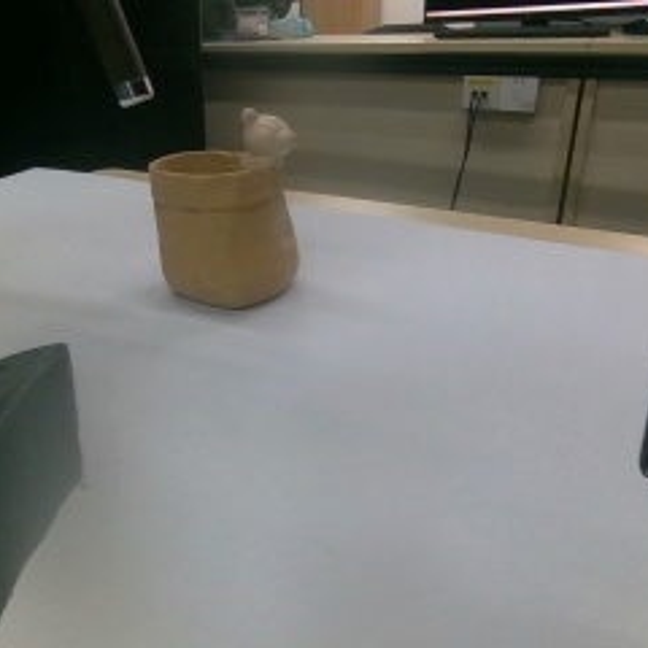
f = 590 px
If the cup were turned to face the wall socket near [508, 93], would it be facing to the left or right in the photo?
Right
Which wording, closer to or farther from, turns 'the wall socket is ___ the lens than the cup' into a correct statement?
Farther from
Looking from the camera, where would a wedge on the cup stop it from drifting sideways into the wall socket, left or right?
Right
